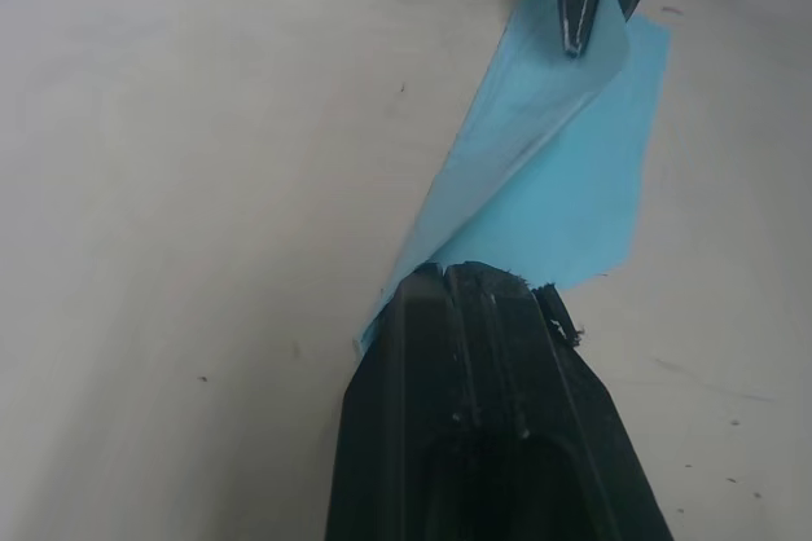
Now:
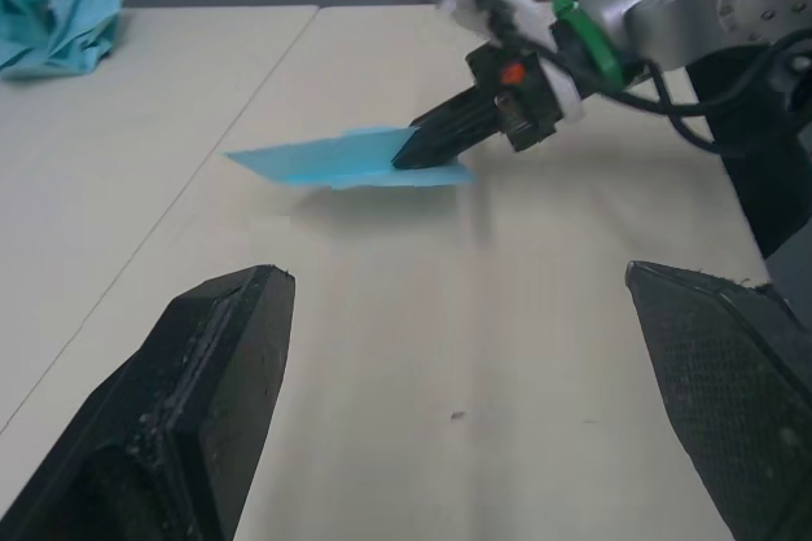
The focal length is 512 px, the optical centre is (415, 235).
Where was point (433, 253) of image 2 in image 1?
out of view
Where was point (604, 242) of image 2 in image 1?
out of view
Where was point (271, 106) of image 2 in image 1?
out of view
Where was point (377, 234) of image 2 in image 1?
out of view
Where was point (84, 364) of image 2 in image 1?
out of view
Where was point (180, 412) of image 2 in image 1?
on the gripper
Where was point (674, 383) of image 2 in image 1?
on the gripper
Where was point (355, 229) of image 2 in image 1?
out of view
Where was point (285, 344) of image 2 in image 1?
on the gripper
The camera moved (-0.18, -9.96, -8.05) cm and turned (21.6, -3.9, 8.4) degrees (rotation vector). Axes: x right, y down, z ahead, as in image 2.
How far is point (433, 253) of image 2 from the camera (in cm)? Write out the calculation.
Same point in image 1: out of view, so can't triangulate
Depth by eye ~ 30.9 cm
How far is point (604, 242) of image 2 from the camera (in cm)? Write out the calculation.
Same point in image 1: out of view, so can't triangulate
Depth by eye ~ 30.5 cm
